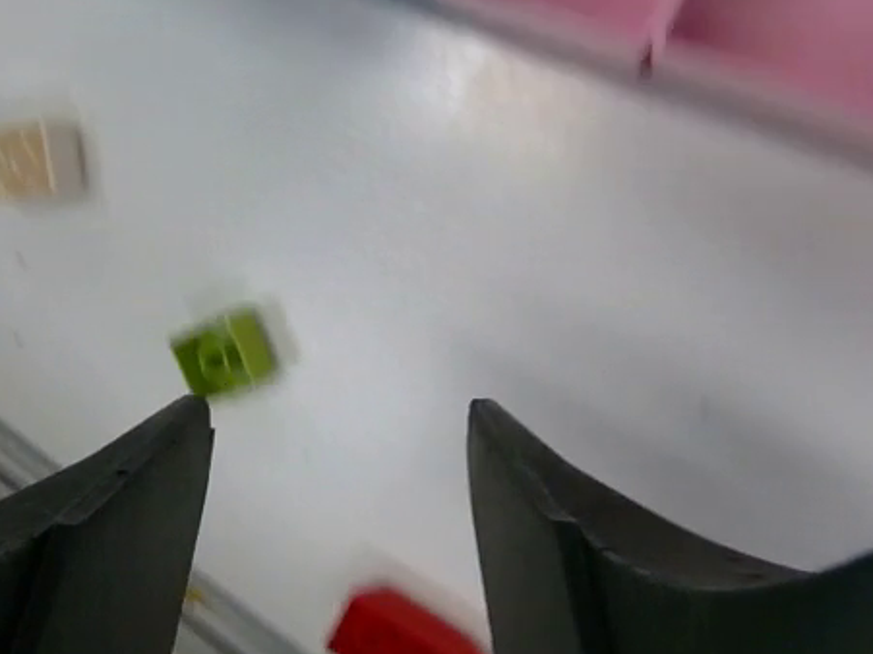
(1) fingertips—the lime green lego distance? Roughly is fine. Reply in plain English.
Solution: The distance from the fingertips to the lime green lego is 172 mm.
